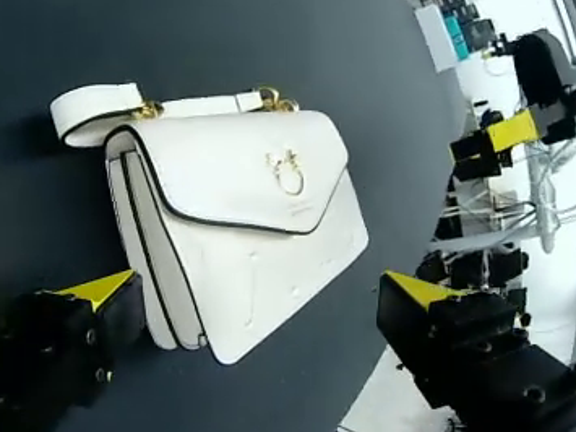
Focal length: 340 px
Input: In this picture, how far from the camera is the bag at (x=227, y=220)? Give it in centimetres.
Output: 18.1 cm.
Input: What distance is the strap at (x=98, y=111) from the camera at? Give it in centimetres.
Output: 13.9 cm.
Input: Checking: how far is the spot at pixel (x=114, y=203) from my camera right now? Give it in centimetres.
Output: 17.9 cm.
Input: Please report the distance between the lens and the spot at pixel (x=33, y=140). Give it in centimetres.
Output: 14.6 cm.
Input: Which is nearer to us in this shot, the spot at pixel (x=336, y=195) or the gold clasp at (x=288, y=168)?
Output: The gold clasp at (x=288, y=168).
